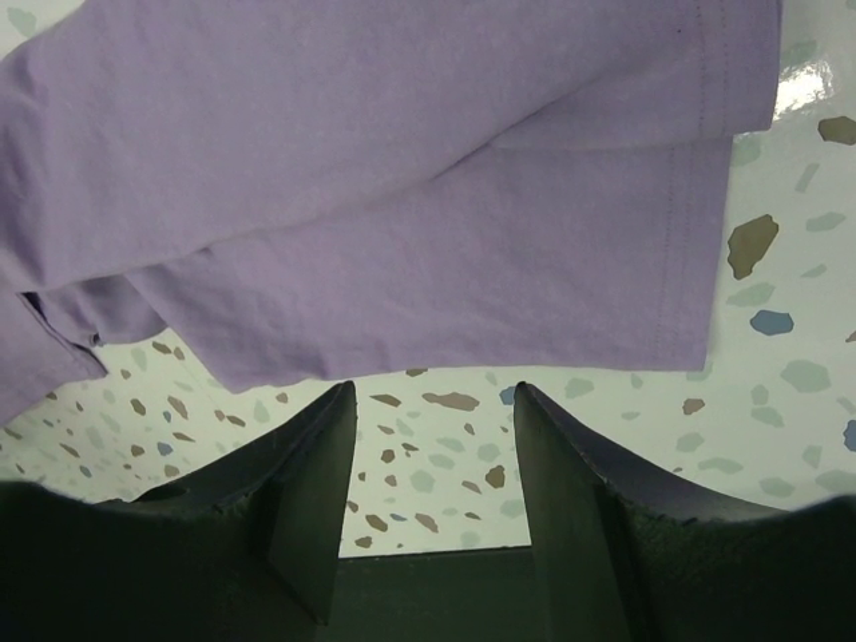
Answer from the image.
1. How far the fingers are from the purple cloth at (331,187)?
roughly 127 mm
